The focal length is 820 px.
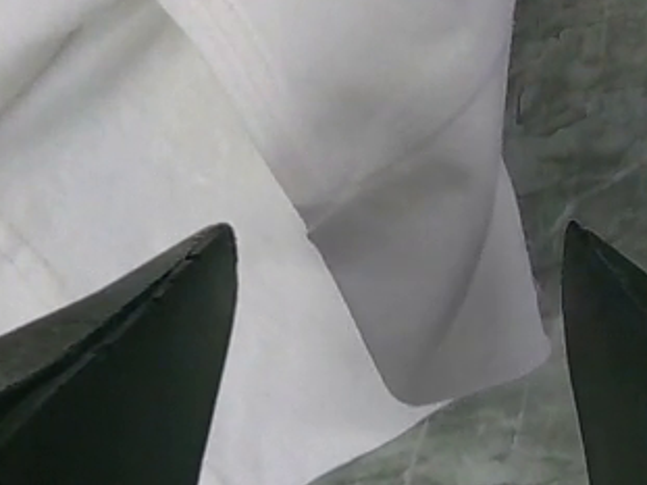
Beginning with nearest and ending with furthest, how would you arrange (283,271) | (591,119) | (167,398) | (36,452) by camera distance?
(36,452)
(167,398)
(591,119)
(283,271)

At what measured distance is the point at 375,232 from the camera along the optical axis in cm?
14.0

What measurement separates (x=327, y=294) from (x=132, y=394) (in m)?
0.089

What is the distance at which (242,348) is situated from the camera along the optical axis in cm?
20.0

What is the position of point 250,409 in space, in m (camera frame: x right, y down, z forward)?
(-0.017, 0.039, 0.205)

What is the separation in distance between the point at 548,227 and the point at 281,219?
59 millimetres

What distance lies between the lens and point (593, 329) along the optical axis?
0.119 meters

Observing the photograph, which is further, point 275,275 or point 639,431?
point 275,275

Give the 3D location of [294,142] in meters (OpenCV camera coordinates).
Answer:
(-0.005, -0.017, 0.135)

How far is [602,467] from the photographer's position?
0.116 meters

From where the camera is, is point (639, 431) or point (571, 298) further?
point (571, 298)

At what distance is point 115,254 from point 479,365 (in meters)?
0.088

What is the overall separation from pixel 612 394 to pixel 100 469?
6.4 cm

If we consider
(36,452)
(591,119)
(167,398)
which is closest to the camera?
(36,452)

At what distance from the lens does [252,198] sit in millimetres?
186

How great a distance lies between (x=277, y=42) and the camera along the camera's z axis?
12.9cm

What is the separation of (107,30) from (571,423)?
0.135 meters

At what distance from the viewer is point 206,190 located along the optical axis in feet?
0.615

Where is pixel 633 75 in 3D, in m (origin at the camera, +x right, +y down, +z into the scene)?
(0.065, -0.035, 0.163)

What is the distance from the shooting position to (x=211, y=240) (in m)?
0.141

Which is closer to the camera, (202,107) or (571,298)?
(571,298)

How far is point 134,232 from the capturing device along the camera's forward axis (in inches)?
7.63
